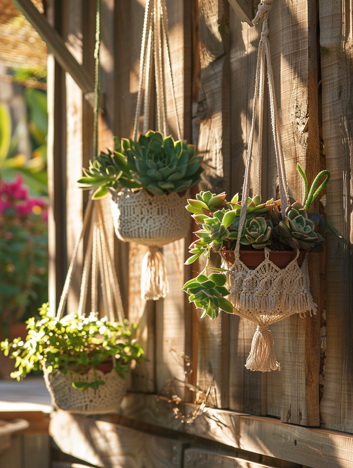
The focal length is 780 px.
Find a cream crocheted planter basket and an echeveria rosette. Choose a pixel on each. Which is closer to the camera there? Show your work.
Cream crocheted planter basket: pixel (268, 302), depth ≈ 130.2 cm
Echeveria rosette: pixel (145, 166), depth ≈ 151.6 cm
Comparison: 130.2 < 151.6
Answer: cream crocheted planter basket
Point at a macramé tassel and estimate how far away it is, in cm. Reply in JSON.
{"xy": [153, 275], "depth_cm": 158.9}
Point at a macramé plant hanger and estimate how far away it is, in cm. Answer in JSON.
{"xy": [110, 300], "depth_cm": 180.8}
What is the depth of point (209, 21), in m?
1.645
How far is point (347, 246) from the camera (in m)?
1.376
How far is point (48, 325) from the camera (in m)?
1.697
